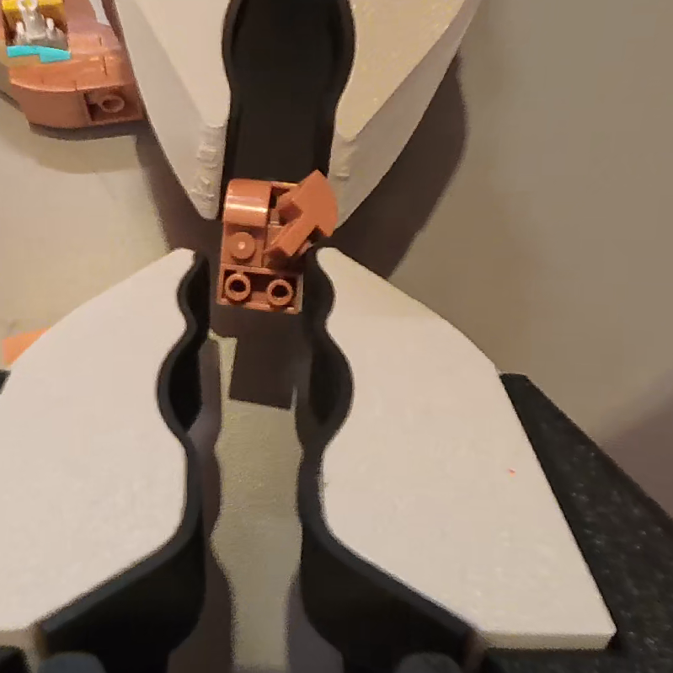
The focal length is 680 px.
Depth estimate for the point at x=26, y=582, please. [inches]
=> The camera is 2.5 inches from the point at x=26, y=582.
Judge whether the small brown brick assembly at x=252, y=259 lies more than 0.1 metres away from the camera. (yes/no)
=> Yes.
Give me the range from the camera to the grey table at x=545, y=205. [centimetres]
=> About 20.5 centimetres.
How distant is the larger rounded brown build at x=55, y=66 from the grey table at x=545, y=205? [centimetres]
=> The distance is about 14.2 centimetres.
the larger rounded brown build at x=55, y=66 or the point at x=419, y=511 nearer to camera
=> The point at x=419, y=511 is closer.
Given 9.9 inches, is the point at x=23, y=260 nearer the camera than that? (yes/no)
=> Yes.
